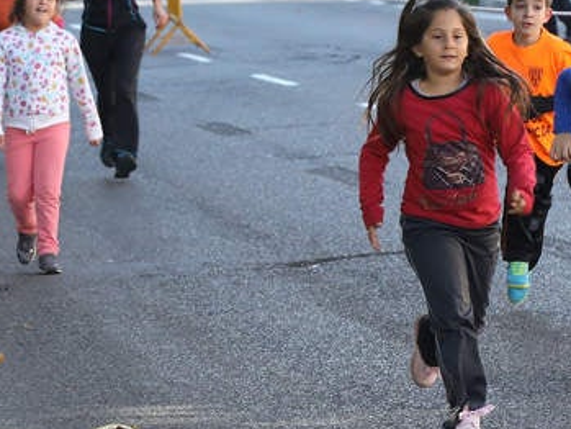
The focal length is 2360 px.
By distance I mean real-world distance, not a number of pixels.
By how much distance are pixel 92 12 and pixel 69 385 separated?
6553 millimetres

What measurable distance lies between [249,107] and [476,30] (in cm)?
1131

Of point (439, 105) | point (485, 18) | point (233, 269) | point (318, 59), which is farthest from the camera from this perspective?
point (485, 18)

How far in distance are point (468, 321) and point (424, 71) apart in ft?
2.53

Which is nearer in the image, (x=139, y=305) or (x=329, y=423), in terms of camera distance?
(x=329, y=423)

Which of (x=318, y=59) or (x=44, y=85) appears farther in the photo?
(x=318, y=59)

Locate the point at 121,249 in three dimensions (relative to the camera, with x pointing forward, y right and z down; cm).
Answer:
(1148, -80, 17)

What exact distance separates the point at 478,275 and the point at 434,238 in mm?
189

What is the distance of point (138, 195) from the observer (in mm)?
13499

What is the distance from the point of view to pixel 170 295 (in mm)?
10030

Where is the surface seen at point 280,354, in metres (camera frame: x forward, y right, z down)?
(8.66, -0.02, 0.51)

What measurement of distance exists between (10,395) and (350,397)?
3.90 feet

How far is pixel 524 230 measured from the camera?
30.4 ft

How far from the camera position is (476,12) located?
90.0 ft

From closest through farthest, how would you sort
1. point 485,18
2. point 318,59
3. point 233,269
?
point 233,269, point 318,59, point 485,18

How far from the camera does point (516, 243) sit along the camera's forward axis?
30.5 feet

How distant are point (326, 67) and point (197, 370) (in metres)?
13.0

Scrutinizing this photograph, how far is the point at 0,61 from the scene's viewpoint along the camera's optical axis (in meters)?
10.9

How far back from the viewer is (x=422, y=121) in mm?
7071

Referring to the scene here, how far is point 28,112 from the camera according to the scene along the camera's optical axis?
10912 mm

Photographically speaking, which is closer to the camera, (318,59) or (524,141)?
(524,141)

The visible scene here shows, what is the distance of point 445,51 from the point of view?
22.8 ft

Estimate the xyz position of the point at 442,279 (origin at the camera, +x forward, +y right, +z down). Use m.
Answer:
(7.04, 0.46, 0.19)
